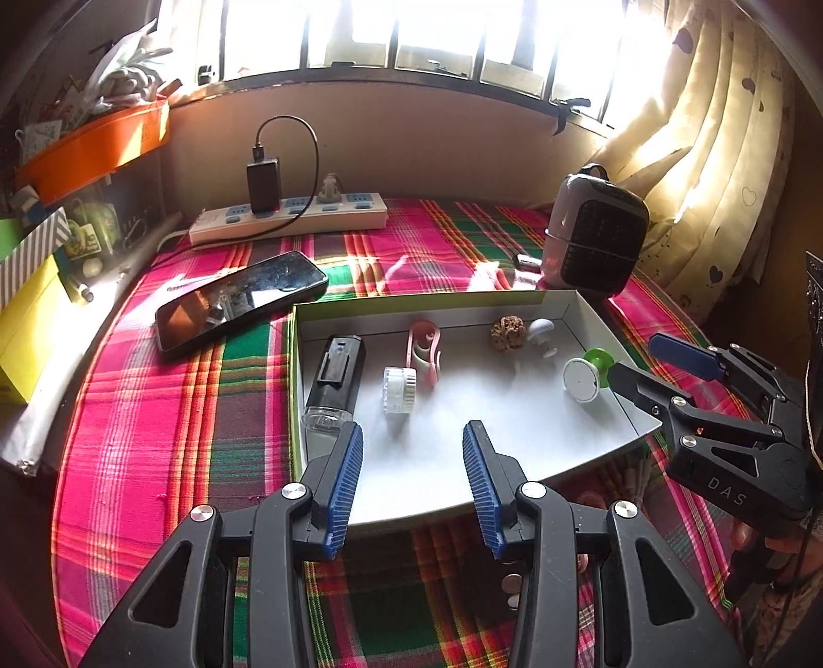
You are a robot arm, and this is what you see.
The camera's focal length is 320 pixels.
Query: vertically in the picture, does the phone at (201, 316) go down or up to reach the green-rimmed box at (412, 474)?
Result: down
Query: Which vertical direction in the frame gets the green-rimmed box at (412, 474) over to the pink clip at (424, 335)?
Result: up
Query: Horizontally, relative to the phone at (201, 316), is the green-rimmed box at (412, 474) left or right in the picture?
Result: right
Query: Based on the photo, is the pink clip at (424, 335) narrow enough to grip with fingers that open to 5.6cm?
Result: Yep.
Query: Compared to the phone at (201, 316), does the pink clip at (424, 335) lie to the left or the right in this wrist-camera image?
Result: right
